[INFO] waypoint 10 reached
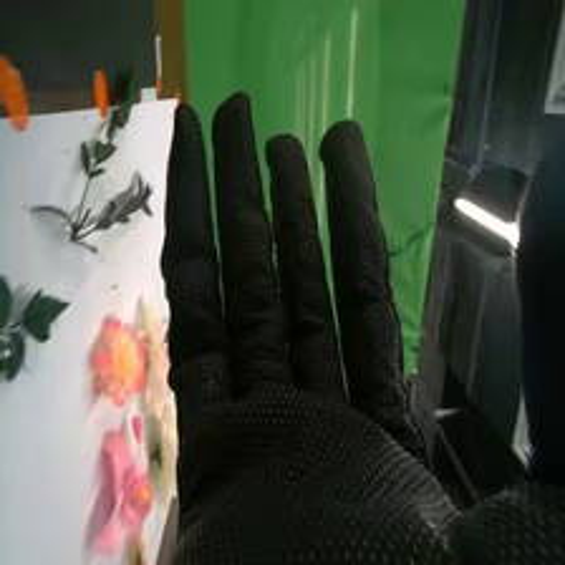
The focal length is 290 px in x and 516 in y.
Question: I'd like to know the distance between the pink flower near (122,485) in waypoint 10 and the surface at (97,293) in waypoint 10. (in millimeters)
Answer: ~98mm.

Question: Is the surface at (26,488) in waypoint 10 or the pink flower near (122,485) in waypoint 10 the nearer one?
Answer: The surface at (26,488) in waypoint 10.

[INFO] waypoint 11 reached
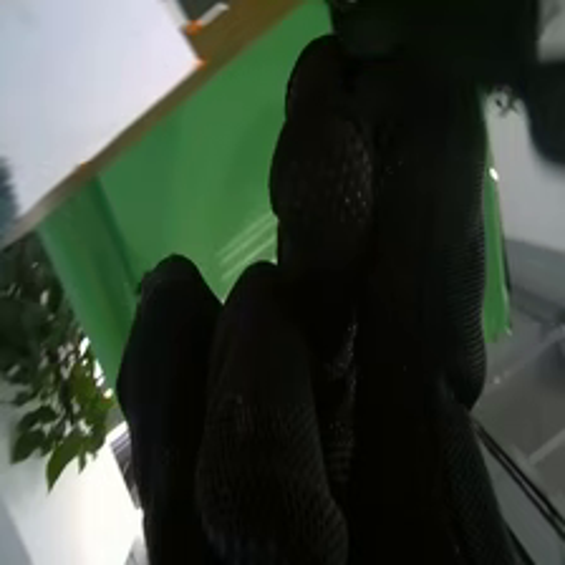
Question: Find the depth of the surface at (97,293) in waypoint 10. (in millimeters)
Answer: ~229mm.

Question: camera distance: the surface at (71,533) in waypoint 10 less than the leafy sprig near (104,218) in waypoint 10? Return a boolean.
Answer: True

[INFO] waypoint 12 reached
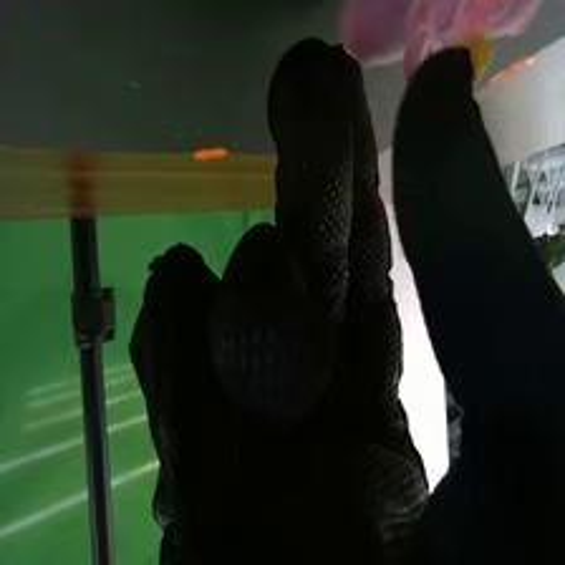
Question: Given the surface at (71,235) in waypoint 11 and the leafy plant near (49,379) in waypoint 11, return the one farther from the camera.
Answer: The leafy plant near (49,379) in waypoint 11.

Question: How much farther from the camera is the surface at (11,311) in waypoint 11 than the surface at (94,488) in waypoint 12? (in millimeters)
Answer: 1999mm.

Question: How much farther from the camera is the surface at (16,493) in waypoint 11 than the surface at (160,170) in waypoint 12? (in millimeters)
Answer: 2051mm.

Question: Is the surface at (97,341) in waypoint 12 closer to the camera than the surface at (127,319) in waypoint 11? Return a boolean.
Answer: True

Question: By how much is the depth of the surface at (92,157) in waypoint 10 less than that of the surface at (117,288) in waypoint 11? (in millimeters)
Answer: 1130mm.

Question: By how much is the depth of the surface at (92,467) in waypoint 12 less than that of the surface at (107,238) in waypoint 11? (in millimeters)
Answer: 1042mm.

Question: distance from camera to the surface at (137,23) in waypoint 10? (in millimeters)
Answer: ~284mm.

